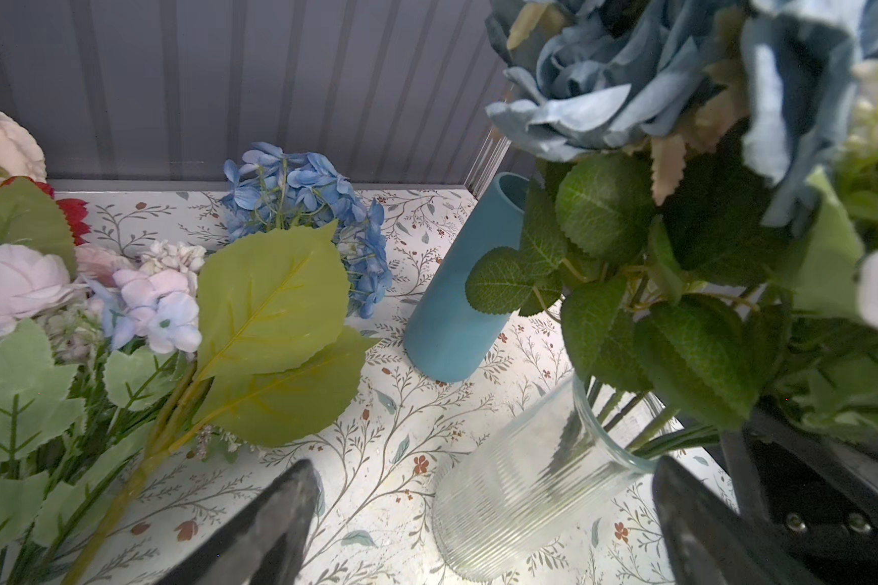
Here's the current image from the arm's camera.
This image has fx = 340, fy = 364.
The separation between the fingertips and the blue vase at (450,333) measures 25.2cm.
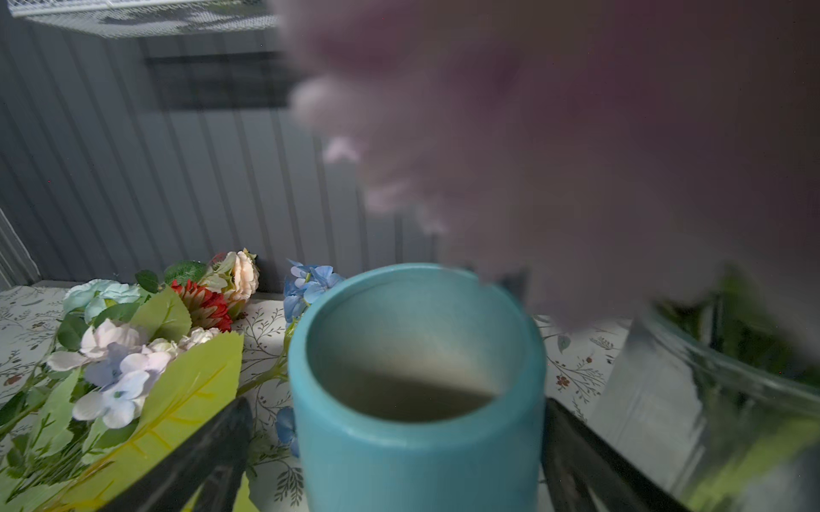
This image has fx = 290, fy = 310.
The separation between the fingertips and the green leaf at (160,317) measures 33.9cm.
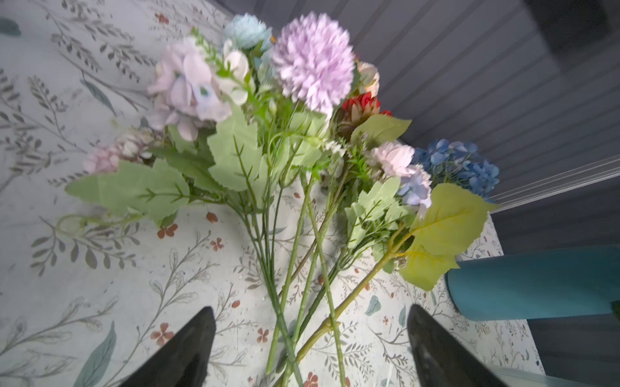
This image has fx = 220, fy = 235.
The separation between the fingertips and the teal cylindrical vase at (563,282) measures 40.1cm.
